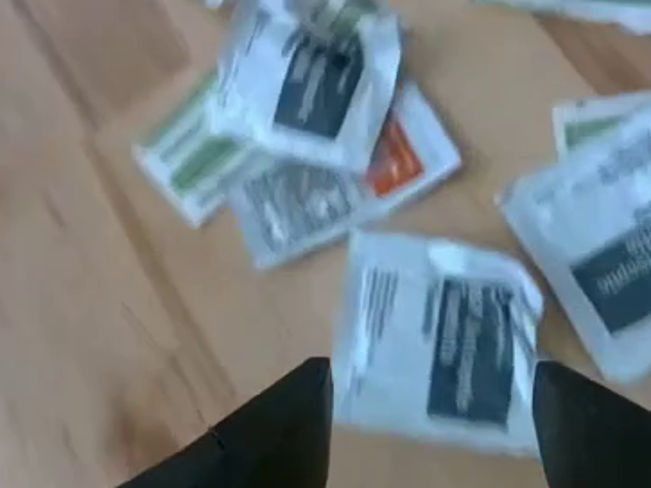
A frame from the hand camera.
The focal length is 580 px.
Query: narrower than 0.04 m, the white antiseptic packet located at (434,339)? Reply YES or NO.
Result: NO
Query: Estimate how far the white antiseptic packet located at (434,339) lies from the orange label located at (395,171) in the physical scene. Answer in m. A rough figure will do. Leave out the unit.
Result: 0.05
Query: Along the viewing direction, how far away is the white antiseptic packet located at (434,339) in m? A rough figure will do. Leave out the unit.
Result: 0.15
